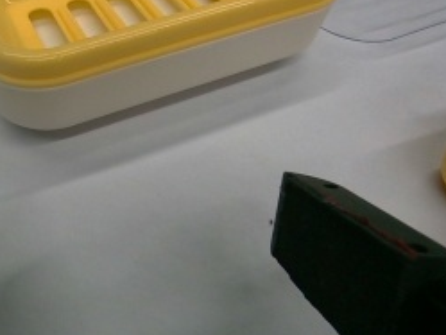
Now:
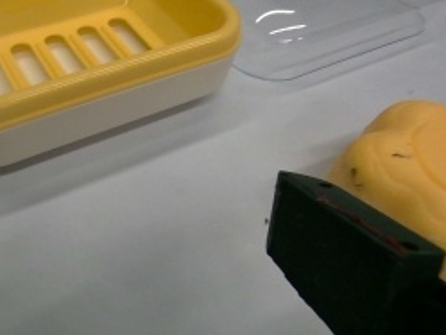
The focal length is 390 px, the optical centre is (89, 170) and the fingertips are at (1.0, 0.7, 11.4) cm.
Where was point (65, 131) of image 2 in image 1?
[131, 90]
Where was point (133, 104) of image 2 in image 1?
[208, 61]
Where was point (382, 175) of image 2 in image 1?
out of view
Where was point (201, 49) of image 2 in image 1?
out of view
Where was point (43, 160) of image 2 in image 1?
[102, 124]
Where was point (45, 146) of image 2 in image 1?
[108, 106]
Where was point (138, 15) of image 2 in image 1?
out of view
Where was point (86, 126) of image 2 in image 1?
[154, 84]
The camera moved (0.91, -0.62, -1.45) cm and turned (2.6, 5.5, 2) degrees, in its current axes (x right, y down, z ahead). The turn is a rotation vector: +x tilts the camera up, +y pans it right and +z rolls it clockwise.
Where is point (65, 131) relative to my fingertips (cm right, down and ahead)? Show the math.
In image 1: (131, 90)
Lens distortion: small
Corrected for the turn = (131, 90) rotated by (-2.6, -5.5, -2) degrees = (91, 108)
Shift in x = 91 - 65 = 26 px
Pixels from centre = 91 - 89 = 2 px
Depth = (focal length × move right - pixels from centre × move ahead) / shift = (390 × 0.91 - 2 × (-1.45)) / 26 = (354.9 - (-2.9)) / 26 = 357.8 / 26 = 13.8 cm
Right of the camera = (x - centre x) × depth / focal length = (65 - 89) × 13.8 / 390 = -0.8 cm
Down from the camera = (y - centre y) × depth / focal length = (131 - 170) × 13.8 / 390 = -1.4 cm
Offset = (right, down, depth) - fingertips = (-0.8, -1.4, 13.8) - (1.0, 0.7, 11.4) = (-1.8, -2.1, 2.4) cm
Between the fingers? no
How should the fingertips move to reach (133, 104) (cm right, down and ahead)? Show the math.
In image 1: (208, 61)
Lens distortion: small
Corrected for the turn = (208, 61) rotated by (-2.6, -5.5, -2) degrees = (164, 79)
Shift in x = 164 - 133 = 31 px
Pixels from centre = 164 - 89 = 75 px
Depth = (focal length × move right - pixels from centre × move ahead) / shift = (390 × 0.91 - 75 × (-1.45)) / 31 = (354.9 - (-108.75)) / 31 = 463.65 / 31 = 15.0 cm
Right of the camera = (x - centre x) × depth / focal length = (133 - 89) × 15.0 / 390 = 1.7 cm
Down from the camera = (y - centre y) × depth / focal length = (104 - 170) × 15.0 / 390 = -2.5 cm
Offset = (right, down, depth) - fingertips = (1.7, -2.5, 15.0) - (1.0, 0.7, 11.4) = (0.7, -3.2, 3.6) cm
Between the fingers? no
